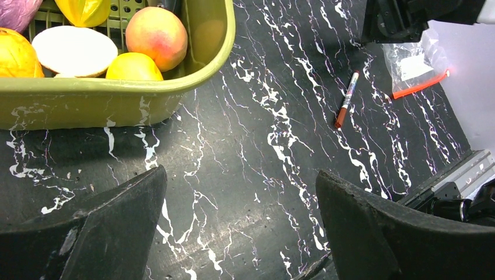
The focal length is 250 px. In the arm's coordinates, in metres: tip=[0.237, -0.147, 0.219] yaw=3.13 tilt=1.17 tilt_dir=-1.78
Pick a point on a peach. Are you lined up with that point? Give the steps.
Peach: at (157, 36)
Where the gripper would land if lowered vertically: (177, 192)
Error right in the image ~ -0.049 m
Error up in the image ~ 0.162 m
Image right, in the arm's axes = (cos(yaw), sin(yaw)) = (cos(3.13), sin(3.13)) = (-1.000, 0.012)
Image up, in the arm's axes = (-sin(yaw), cos(yaw)) = (-0.012, -1.000)
Move = error right * image right + error up * image up = -0.049 * (-1.000, 0.012) + 0.162 * (-0.012, -1.000) = (0.047, -0.163) m
Target = tip + move = (0.237, -0.147) + (0.047, -0.163) = (0.284, -0.310) m
Distance to move = sqrt(0.047**2 + (-0.163)**2) = 0.170 m
Lined up (within 0.02 m)? 0.170 >= 0.02, so no
